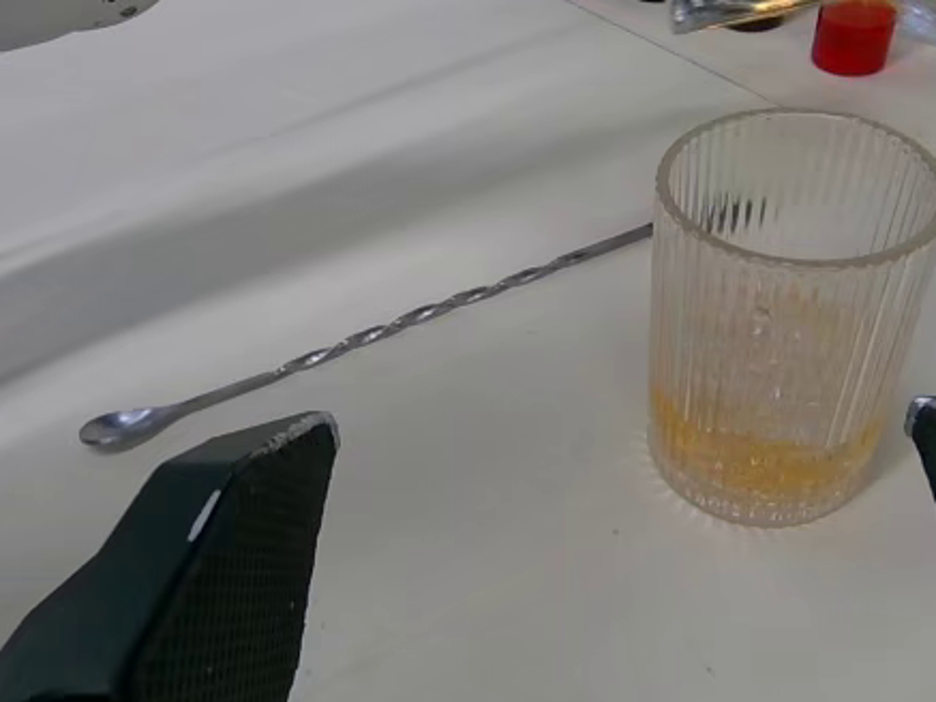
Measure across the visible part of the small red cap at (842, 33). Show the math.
Actual size ≈ 3.9 cm
Endpoints: (814, 29), (892, 42)
Size in the image = √((892 − 814)² + (42 − 29)²) = 79 px
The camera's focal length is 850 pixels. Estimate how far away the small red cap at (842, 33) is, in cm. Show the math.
Distance = focal length × actual size / size in the image = 850 × 3.9 / 79 = 42.0 cm
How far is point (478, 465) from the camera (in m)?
0.261
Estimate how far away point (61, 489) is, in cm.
26.0
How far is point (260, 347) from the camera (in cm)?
30.2
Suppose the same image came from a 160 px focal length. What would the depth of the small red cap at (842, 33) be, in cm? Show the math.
Distance = focal length × actual size / size in the image = 160 × 3.9 / 79 = 7.9 cm
